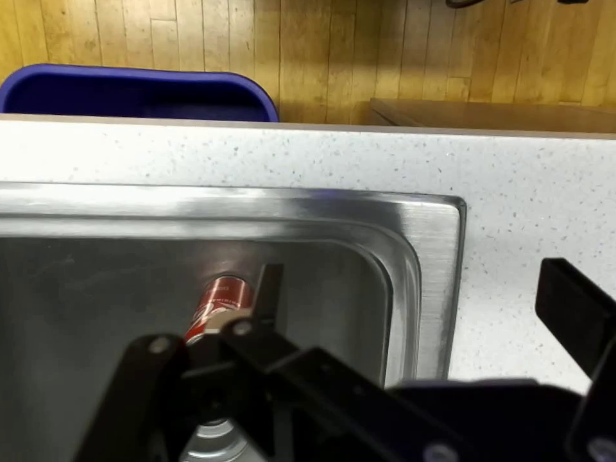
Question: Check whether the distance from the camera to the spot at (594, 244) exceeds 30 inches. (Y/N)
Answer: N

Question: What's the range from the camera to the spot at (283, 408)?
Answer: 96 millimetres

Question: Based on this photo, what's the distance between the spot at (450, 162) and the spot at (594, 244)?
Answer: 135 millimetres

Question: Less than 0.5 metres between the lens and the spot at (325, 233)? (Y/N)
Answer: Y

